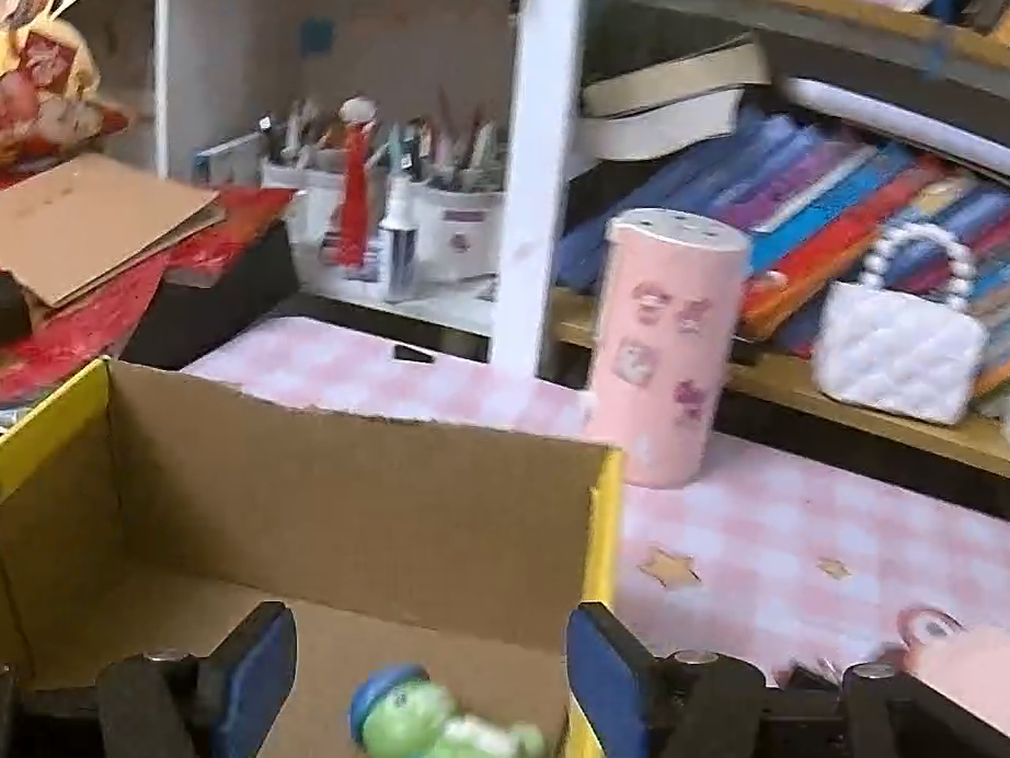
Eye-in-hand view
Question: width of the pink cylinder? (in mm)
Answer: approximately 84 mm

Question: longest dimension the pink cylinder
(in mm)
Answer: approximately 176 mm

Question: distance camera the white quilted purse at pixel (896, 353)
(in mm)
Answer: approximately 533 mm

